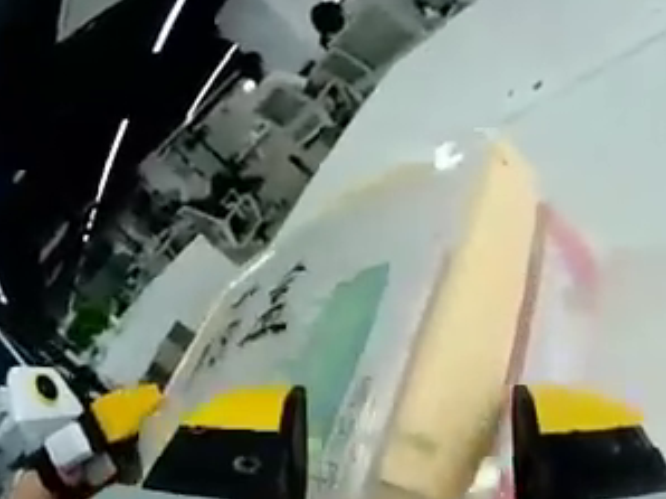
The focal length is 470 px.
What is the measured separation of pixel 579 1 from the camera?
16.06 inches

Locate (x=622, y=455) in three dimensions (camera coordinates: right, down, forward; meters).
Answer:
(0.050, 0.040, 0.069)

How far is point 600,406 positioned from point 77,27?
3.888 m

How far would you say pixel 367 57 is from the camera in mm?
2405

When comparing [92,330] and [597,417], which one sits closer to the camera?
[597,417]

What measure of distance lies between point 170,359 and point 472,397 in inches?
80.13

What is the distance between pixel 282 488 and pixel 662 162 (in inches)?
8.95

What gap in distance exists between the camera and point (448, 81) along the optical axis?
0.589m

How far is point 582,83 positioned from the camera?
0.308 meters

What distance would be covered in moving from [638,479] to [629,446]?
1.0 cm

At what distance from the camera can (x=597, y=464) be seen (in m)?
0.068

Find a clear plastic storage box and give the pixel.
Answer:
(381, 305)

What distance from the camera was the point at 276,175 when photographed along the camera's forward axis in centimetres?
442.9

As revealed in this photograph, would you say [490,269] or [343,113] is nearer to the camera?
[490,269]

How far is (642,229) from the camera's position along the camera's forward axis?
0.185 m

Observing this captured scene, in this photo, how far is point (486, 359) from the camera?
0.410 ft

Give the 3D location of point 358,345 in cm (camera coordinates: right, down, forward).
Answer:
(0.7, 2.8, 13.7)

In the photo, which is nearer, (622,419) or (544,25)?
(622,419)
